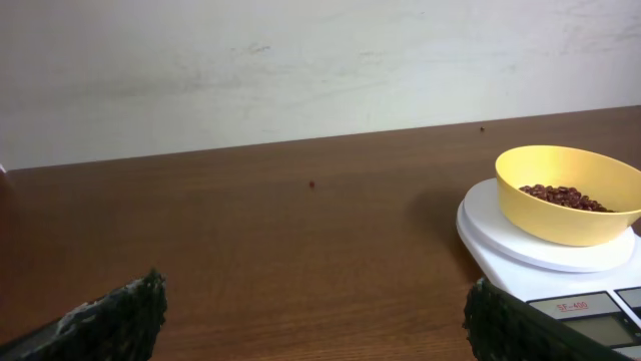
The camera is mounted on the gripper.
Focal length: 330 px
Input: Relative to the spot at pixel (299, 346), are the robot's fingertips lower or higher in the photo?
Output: Higher
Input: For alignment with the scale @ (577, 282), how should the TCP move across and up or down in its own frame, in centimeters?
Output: right: 21.2; down: 11.9
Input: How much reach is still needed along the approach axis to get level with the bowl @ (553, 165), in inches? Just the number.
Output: 9.6
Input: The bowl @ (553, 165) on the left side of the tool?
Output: No
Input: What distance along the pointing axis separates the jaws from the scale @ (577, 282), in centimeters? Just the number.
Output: 13.2
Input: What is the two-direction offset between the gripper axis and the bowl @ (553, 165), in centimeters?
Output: right: 24.7; down: 6.4
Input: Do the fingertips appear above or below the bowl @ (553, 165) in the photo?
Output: Below
